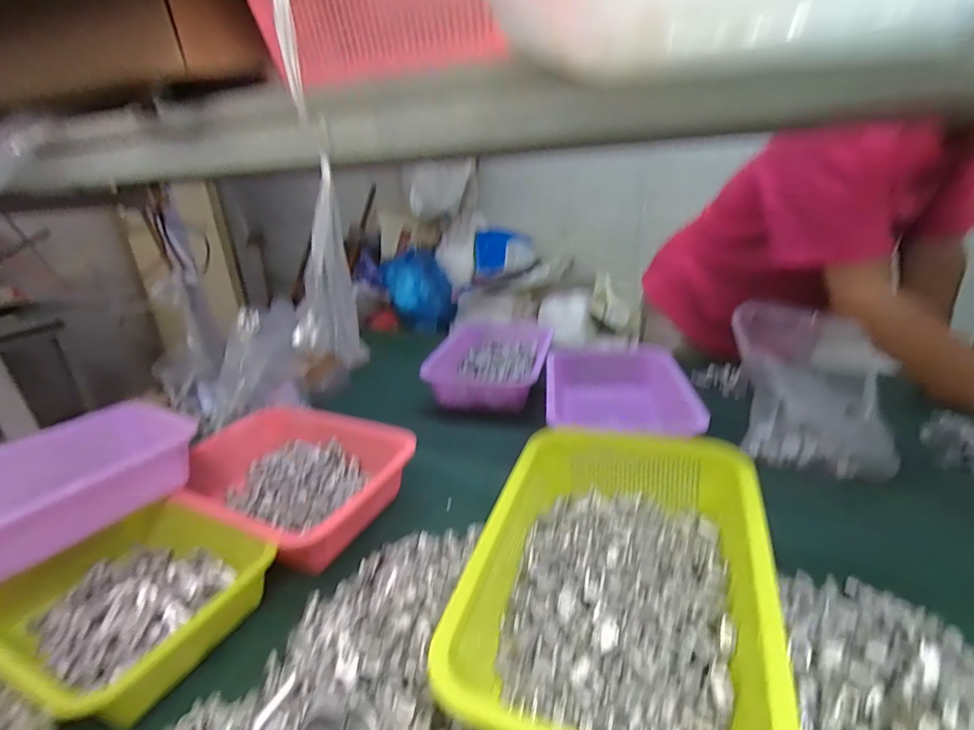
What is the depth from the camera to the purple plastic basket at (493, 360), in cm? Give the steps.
Opposite edges: (420, 365), (543, 365)
Actual size parallel to the image plane: about 25.8 cm
Apparent size = 543 - 420 = 123 px
Focal length: about 450 px
Distance = focal length * actual size / apparent size = 450 * 25.8 / 123 = 94.4 cm
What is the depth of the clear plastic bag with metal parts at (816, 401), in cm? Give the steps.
Opposite edges: (815, 310), (816, 469)
Actual size parallel to the image plane: about 22.6 cm
Apparent size = sqrt((816 - 815)^2 + (469 - 310)^2) = 159 px
Distance = focal length * actual size / apparent size = 450 * 22.6 / 159 = 64.0 cm
